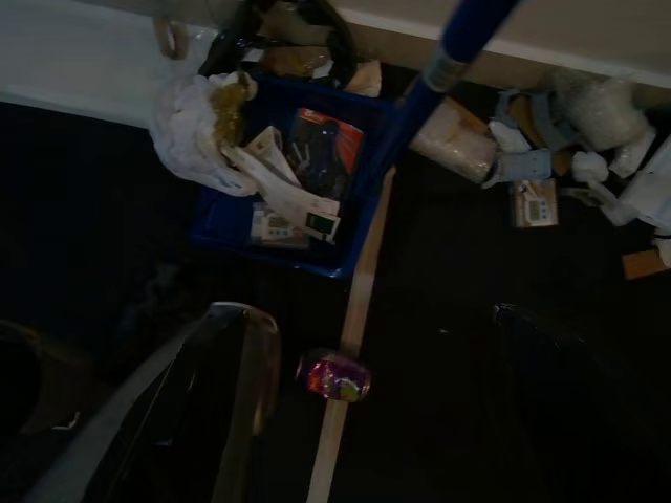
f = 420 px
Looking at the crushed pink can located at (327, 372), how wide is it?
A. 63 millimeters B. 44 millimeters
A
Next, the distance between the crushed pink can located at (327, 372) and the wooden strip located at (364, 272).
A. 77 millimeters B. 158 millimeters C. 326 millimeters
B
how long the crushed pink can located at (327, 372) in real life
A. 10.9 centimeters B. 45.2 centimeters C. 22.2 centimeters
A
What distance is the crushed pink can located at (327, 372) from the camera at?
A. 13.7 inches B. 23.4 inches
B
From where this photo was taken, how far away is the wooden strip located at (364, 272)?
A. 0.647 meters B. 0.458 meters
A
